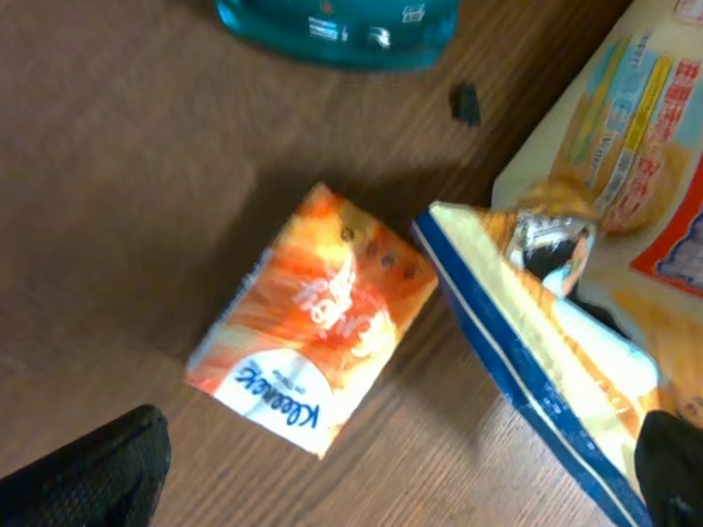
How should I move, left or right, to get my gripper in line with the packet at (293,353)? left
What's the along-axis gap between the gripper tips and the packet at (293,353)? about 4.6 cm
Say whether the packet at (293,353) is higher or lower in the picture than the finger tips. higher
